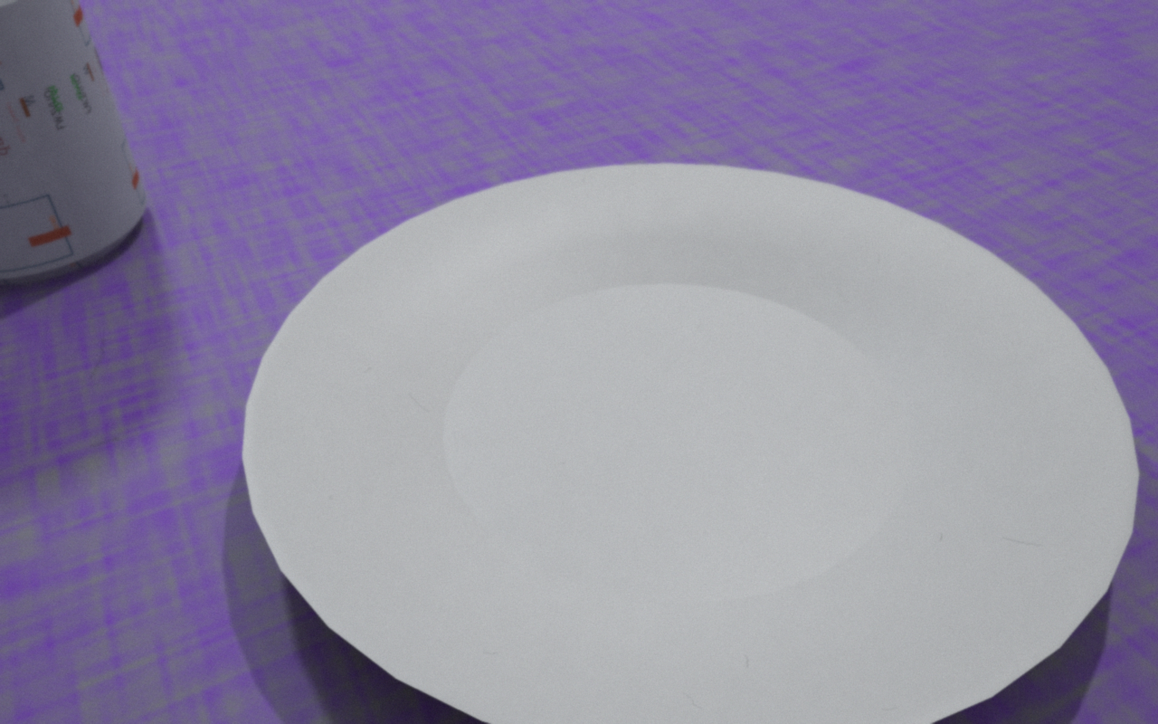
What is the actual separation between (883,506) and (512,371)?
0.317ft

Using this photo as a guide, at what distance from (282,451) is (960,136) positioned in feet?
0.889

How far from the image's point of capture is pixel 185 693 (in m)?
0.184

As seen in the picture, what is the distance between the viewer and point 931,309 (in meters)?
0.253

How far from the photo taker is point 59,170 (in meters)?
0.277

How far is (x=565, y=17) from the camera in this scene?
0.460 m

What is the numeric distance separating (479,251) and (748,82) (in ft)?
0.574

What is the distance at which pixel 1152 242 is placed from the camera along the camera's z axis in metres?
0.297

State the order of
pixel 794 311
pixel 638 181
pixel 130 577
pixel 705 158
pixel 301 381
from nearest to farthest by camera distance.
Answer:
pixel 130 577
pixel 301 381
pixel 794 311
pixel 638 181
pixel 705 158

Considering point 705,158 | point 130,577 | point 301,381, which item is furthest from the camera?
point 705,158

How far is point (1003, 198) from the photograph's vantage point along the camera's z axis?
0.320 m

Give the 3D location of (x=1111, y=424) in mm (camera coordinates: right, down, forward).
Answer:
(114, 13, 206)

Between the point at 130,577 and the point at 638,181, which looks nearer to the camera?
the point at 130,577

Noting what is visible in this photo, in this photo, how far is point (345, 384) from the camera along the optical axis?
23.3 cm

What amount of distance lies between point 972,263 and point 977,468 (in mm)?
69

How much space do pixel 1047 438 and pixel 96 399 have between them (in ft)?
0.759

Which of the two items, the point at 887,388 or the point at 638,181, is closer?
the point at 887,388

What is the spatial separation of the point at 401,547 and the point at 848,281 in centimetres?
14.5

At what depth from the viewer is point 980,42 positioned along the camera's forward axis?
16.70 inches

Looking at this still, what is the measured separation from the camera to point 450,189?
333 mm

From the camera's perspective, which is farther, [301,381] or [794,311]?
[794,311]

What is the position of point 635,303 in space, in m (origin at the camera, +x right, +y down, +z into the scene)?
(0.016, -0.016, 0.272)

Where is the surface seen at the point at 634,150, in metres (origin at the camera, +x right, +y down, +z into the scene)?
(0.020, -0.077, 0.352)
